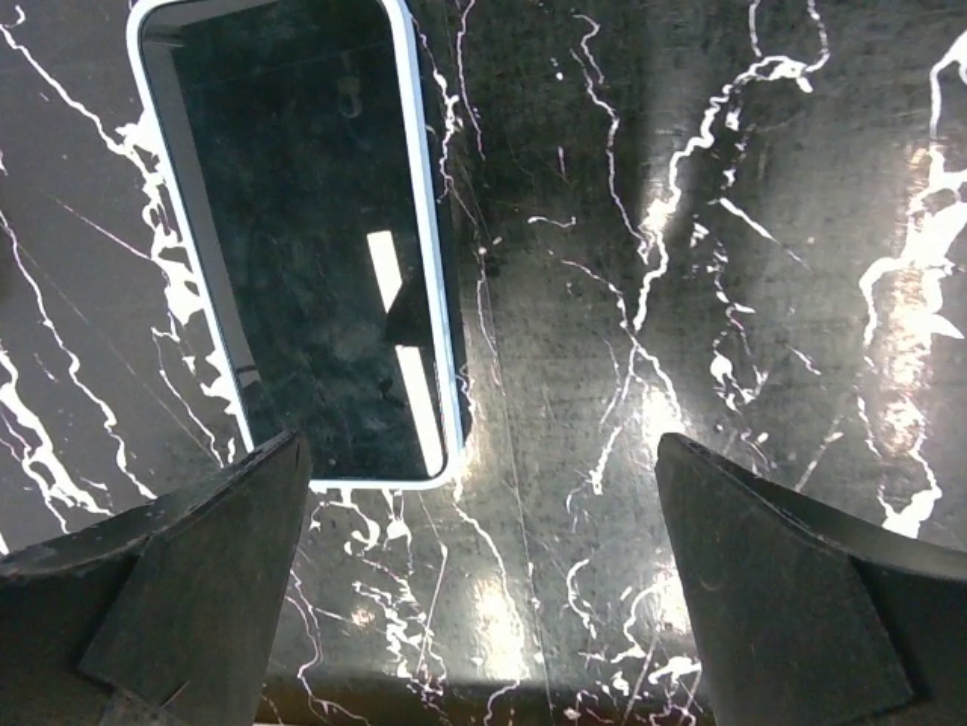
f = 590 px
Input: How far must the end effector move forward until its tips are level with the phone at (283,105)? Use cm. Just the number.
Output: 7.1
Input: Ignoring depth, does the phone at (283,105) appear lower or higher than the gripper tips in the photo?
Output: higher
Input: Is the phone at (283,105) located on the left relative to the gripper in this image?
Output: yes
